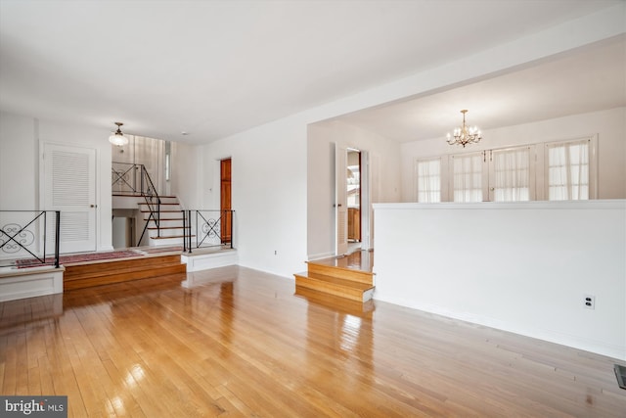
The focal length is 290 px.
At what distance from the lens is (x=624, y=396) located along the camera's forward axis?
2.07 m

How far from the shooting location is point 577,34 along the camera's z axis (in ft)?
8.66

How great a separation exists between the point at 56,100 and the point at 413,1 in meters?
5.19

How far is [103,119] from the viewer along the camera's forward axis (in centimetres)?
552

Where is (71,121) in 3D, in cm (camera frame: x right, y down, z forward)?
(-462, -167, 564)

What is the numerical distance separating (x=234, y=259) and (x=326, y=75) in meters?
4.56

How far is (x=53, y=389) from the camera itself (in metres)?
2.09

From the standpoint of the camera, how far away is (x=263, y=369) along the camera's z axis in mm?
2369

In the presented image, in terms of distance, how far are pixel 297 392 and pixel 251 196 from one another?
15.4 feet

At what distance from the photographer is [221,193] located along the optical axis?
7773mm

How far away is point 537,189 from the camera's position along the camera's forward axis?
596 centimetres

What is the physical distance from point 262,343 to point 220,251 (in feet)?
13.2

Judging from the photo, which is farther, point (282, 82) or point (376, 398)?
point (282, 82)

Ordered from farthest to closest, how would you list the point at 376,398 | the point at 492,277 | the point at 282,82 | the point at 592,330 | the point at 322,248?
1. the point at 322,248
2. the point at 282,82
3. the point at 492,277
4. the point at 592,330
5. the point at 376,398

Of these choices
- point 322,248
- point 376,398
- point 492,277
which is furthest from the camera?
point 322,248

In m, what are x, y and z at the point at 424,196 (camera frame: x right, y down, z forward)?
(2.91, -0.33, 7.65)

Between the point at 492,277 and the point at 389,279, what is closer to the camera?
the point at 492,277

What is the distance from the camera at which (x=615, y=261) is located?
2.71m

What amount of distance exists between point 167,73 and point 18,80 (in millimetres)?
2028

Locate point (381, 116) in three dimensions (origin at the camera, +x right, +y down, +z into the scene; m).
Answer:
(1.29, -1.74, 5.52)

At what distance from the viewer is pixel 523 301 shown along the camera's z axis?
3129mm

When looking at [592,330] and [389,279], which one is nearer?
[592,330]

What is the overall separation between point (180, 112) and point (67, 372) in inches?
161
